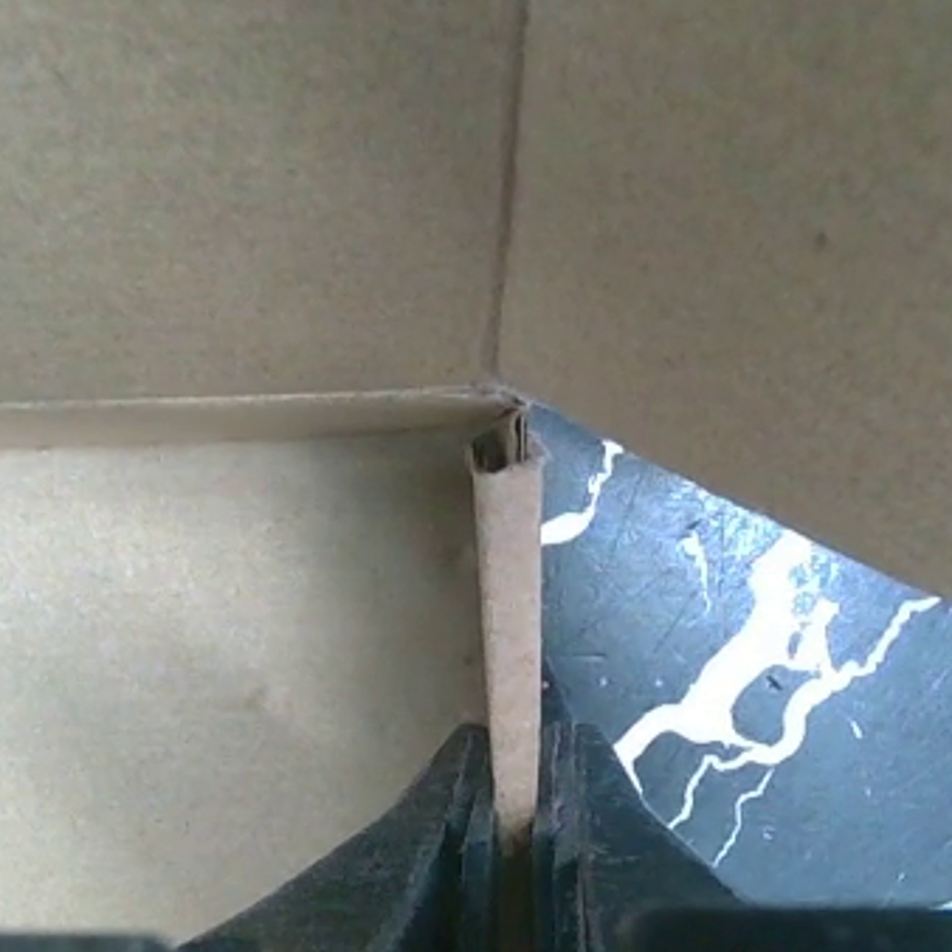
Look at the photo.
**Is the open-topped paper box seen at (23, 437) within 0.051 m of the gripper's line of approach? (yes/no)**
no

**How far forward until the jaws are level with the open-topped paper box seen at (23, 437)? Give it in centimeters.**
2.4 cm

